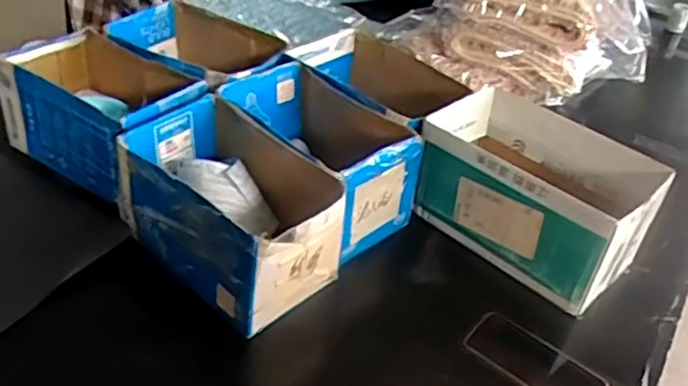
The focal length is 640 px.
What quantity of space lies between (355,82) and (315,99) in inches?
7.83

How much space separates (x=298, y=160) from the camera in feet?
2.719

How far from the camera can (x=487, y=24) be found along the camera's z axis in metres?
1.268

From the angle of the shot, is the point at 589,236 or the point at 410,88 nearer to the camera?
the point at 589,236

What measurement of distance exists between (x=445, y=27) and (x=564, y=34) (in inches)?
9.06

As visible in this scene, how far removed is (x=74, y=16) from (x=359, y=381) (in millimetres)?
1308

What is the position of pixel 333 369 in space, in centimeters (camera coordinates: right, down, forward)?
(-1.2, 20.3, 74.1)

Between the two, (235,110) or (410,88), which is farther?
(410,88)

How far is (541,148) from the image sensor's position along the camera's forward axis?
0.994m

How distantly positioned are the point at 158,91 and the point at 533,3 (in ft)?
2.416

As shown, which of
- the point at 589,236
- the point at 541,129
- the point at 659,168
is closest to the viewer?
the point at 589,236

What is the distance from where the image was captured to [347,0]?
1.617 metres

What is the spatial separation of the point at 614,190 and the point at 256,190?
514 mm

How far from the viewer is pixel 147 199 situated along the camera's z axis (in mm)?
809

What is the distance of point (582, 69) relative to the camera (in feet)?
4.209

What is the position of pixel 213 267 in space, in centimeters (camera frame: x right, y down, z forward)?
(-15.6, 8.8, 76.7)

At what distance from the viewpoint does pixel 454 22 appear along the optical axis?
128.4 cm

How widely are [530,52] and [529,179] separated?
0.525 meters

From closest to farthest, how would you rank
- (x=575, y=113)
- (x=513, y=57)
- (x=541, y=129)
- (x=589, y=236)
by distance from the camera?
(x=589, y=236) → (x=541, y=129) → (x=513, y=57) → (x=575, y=113)

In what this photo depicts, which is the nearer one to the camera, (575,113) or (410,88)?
(410,88)

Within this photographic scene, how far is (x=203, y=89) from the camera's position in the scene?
958 millimetres

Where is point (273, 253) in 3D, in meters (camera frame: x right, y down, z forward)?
(-0.078, 0.067, 0.711)

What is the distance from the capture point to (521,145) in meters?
1.019
